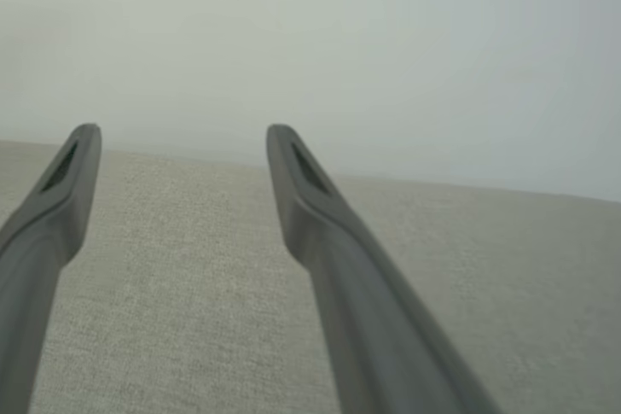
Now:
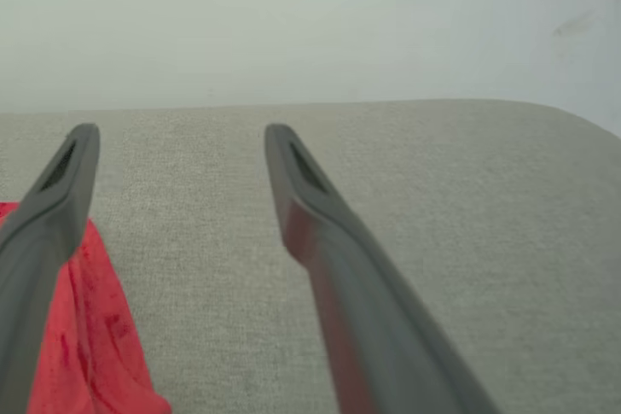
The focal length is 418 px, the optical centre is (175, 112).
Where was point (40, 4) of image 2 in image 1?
[122, 40]
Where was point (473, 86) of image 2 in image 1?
[583, 178]
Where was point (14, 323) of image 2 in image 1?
on the gripper
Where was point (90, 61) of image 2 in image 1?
[163, 101]
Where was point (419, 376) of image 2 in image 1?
on the gripper
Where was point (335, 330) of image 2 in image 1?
on the gripper
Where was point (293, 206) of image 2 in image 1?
on the gripper
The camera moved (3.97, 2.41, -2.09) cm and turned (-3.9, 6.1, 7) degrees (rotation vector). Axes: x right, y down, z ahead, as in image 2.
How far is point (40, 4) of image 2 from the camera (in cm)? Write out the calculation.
Match in image 1: (122, 40)
Lens distortion: small
Corrected for the turn = (122, 40) rotated by (3.9, -6.1, -7) degrees = (64, 19)
Shift in x = 64 - 40 = 24 px
Pixels from centre = 64 - 175 = -111 px
Depth = (focal length · move right - pixels from centre · move ahead) / shift = (418 · 3.97 - (-111) · (-2.09)) / 24 = (1659.46 - 231.99) / 24 = 1427.47 / 24 = 59.5 cm
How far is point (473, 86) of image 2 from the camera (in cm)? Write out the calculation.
Match in image 1: (583, 178)
Lens distortion: too large to triangulate
Estimated depth ≈ 57.9 cm
